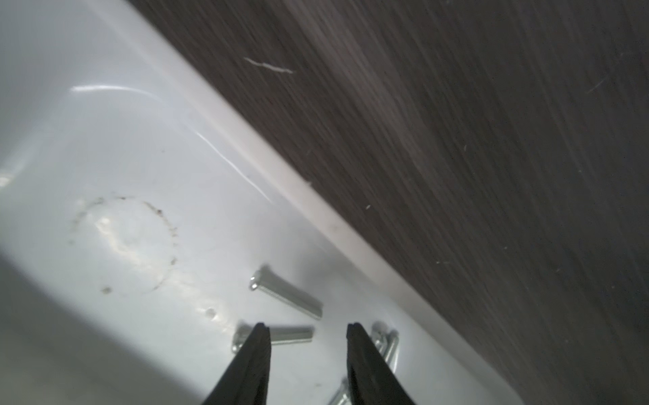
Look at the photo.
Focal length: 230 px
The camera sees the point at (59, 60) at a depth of 0.10 meters.
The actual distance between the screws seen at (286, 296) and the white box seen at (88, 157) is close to 0.11 meters.
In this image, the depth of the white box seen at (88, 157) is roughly 0.10 meters.
